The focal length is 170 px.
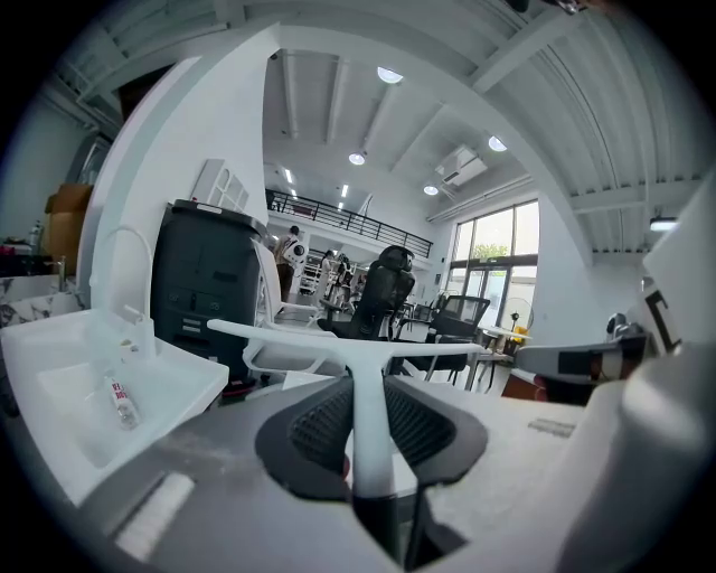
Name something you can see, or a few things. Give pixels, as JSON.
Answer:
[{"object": "handle", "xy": [368, 425]}, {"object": "blade", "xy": [336, 344]}]

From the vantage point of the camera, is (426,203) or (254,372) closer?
(254,372)

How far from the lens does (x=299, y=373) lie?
0.522 metres

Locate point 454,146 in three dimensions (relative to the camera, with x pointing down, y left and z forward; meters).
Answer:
(-4.128, -2.712, 3.600)

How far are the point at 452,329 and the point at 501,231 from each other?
483.7cm

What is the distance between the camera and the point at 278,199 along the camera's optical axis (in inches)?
224.95

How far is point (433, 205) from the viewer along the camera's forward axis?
6242mm

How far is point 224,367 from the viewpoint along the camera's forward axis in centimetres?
37.9

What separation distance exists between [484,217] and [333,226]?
521.3 cm

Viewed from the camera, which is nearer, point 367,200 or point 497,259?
point 497,259

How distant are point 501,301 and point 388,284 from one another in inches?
174.76

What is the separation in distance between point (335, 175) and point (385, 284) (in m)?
6.126

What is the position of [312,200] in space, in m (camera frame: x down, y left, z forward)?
(-3.262, 1.746, 5.669)

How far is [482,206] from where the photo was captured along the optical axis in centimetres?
424.9

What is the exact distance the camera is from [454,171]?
366.1 cm

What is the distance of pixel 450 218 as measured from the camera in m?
5.702

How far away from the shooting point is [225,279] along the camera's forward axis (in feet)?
2.339
